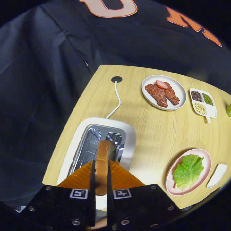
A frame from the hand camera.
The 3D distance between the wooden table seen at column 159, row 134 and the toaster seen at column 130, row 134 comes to 0.200 meters.
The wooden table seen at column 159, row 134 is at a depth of 0.342 meters.
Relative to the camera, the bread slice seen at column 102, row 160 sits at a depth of 0.120 meters.
